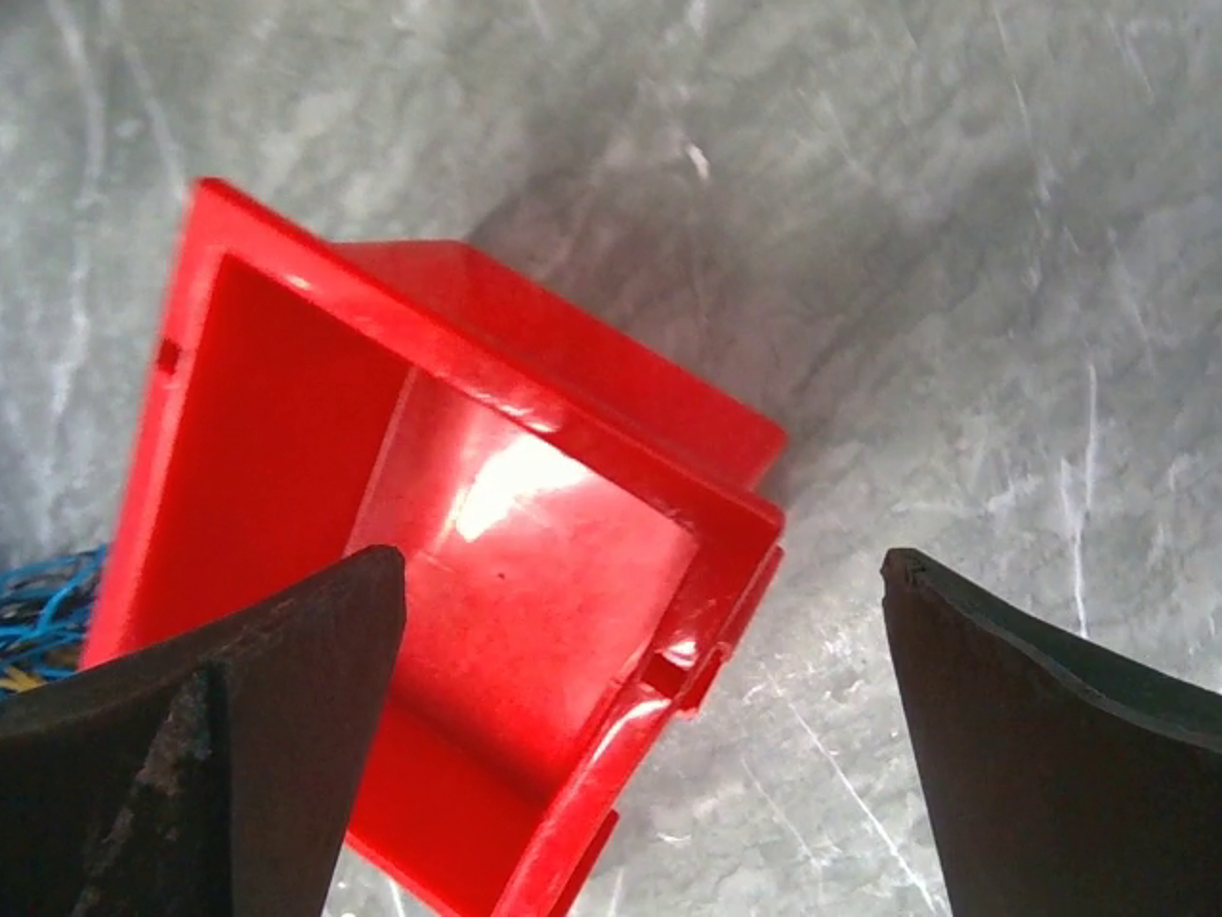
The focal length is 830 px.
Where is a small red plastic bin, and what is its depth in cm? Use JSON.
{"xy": [400, 405], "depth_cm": 23.3}
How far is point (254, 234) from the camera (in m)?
0.143
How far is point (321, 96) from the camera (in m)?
0.220
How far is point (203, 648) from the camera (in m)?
0.094
